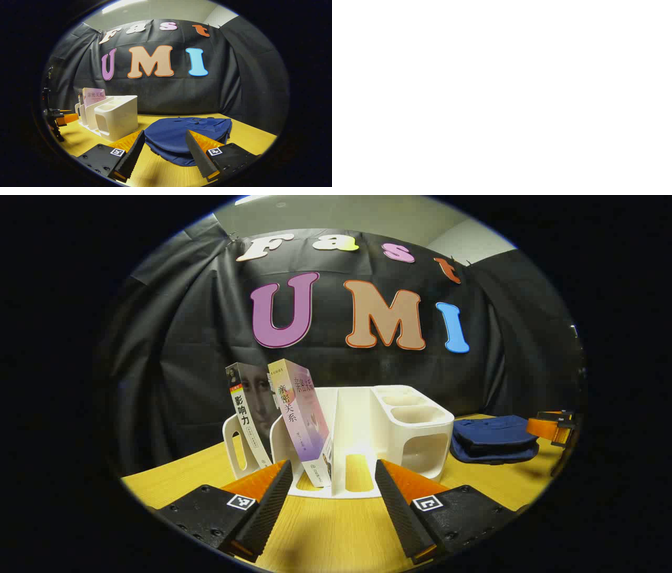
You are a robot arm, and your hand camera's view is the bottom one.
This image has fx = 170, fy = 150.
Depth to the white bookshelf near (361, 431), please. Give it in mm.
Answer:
393 millimeters
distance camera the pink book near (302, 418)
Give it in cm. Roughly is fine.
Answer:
22 centimeters
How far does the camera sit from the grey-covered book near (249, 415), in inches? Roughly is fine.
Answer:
9 inches
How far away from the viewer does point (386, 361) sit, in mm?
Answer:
576 millimeters
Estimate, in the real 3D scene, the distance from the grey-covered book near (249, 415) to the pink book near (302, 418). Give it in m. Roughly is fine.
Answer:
0.08 meters
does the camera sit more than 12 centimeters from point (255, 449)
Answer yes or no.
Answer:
yes
